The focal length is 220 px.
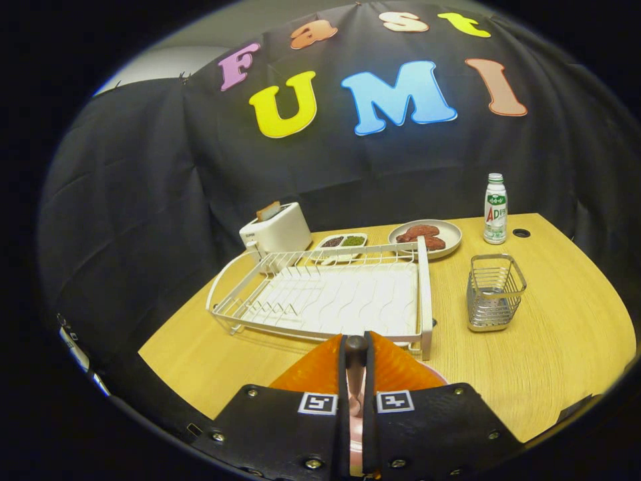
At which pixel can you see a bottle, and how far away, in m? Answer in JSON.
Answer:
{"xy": [495, 208], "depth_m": 0.365}

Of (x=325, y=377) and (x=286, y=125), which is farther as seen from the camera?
(x=286, y=125)

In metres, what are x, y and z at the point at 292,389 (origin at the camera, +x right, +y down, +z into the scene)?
(-0.016, 0.073, 0.073)

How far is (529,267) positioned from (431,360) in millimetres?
303

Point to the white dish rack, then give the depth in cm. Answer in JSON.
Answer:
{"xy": [331, 293], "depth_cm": 43.5}

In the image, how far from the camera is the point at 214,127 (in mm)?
763

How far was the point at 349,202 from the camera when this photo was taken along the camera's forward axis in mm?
745

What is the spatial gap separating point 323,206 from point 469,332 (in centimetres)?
66.3

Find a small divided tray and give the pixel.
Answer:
(343, 243)

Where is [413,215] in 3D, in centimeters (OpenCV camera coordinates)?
(30.1, -9.7, 66.5)

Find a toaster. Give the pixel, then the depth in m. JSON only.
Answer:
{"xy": [276, 230], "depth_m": 0.572}

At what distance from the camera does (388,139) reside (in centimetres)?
59.0

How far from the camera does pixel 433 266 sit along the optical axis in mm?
420

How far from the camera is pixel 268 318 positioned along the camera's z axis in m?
0.408

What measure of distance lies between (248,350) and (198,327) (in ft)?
0.685

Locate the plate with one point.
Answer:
[356, 435]

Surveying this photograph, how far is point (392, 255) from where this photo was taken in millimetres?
517

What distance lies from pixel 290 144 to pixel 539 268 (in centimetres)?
84.5

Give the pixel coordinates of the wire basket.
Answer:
(495, 292)

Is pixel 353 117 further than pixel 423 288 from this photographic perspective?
Yes

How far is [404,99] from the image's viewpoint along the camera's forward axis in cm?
50.1

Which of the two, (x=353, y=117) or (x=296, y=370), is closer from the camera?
(x=296, y=370)

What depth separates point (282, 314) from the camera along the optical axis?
40.9 cm
